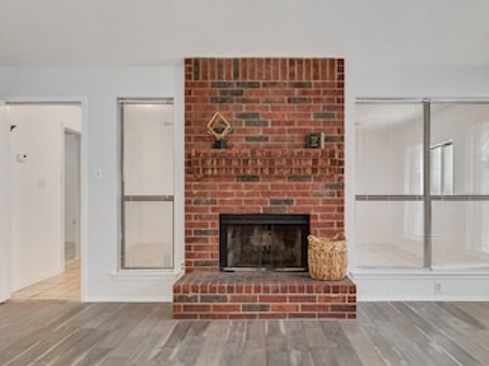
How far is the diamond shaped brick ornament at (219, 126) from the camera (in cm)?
424.2
